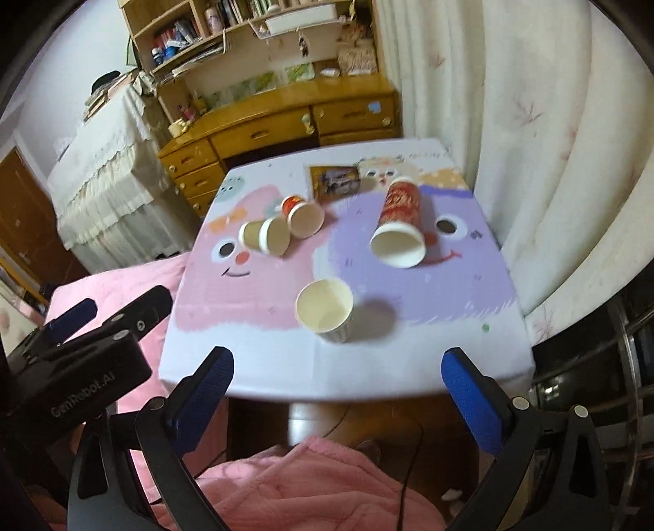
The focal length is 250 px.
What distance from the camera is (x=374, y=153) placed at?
701mm

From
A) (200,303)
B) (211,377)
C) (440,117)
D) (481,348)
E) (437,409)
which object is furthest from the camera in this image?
(437,409)

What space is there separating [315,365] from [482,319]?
29.6 cm

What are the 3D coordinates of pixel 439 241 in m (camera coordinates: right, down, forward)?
(0.210, -0.078, 0.478)

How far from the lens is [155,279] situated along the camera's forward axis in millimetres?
735

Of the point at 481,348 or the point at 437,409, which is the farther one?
the point at 437,409

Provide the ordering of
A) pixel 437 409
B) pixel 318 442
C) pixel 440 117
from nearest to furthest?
pixel 318 442 → pixel 440 117 → pixel 437 409

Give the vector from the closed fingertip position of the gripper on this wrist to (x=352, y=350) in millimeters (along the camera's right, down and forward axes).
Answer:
(25, 79, 270)

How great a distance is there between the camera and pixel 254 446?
3.156 feet

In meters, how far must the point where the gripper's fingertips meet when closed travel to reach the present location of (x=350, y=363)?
0.279

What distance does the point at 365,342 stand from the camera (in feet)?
1.320

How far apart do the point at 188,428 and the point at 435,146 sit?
857mm

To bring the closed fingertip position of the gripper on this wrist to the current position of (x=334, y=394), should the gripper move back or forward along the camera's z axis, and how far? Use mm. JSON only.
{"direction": "forward", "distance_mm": 238}

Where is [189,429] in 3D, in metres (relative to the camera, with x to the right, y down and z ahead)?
(-0.053, 0.054, 0.067)

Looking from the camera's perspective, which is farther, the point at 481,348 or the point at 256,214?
the point at 256,214

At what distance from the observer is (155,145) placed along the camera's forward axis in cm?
112.4

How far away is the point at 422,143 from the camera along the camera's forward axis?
2.280 ft

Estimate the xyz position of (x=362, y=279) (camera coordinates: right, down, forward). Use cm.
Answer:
(5.0, -0.1, 46.7)

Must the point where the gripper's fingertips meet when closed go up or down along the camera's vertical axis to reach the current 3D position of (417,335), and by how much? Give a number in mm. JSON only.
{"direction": "down", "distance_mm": 55}

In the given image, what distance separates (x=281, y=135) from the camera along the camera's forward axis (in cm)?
109.2

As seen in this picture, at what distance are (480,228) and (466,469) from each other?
0.995 m

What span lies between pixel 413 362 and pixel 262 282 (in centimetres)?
33.6

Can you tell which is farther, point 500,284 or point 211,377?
point 500,284

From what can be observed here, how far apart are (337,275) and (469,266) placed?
0.258 meters

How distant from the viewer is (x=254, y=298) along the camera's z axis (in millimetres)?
494

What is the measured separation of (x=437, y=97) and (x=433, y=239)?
20.47 inches

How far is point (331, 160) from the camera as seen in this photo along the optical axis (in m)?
0.719
